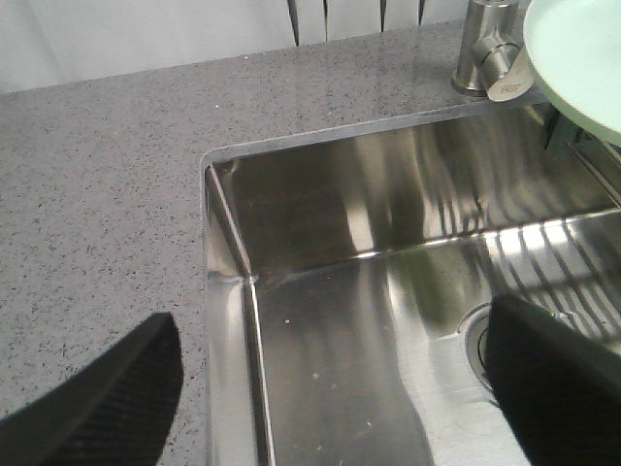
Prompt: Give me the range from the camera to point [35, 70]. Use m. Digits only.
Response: 0.539

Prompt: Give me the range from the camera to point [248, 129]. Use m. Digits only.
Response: 0.475

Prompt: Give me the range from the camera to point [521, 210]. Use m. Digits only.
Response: 0.607

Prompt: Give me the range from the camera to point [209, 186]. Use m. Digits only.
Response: 0.433

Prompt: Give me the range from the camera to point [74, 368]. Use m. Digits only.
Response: 0.315

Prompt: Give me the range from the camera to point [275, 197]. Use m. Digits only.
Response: 0.491

